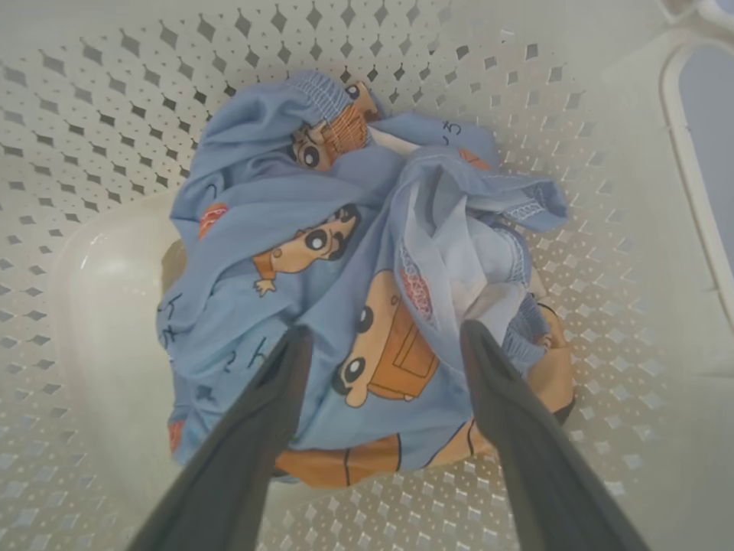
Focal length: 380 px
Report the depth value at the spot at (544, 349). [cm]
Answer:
About 15.6 cm
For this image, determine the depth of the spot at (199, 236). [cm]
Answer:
About 13.8 cm
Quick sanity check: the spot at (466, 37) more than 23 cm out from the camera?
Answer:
Nope
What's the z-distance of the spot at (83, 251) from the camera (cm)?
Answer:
About 18.9 cm
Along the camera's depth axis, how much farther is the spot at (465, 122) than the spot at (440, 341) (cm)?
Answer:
About 5.1 cm
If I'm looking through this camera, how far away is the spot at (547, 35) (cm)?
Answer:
About 12.9 cm
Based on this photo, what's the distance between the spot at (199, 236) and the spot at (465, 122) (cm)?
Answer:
About 12.6 cm
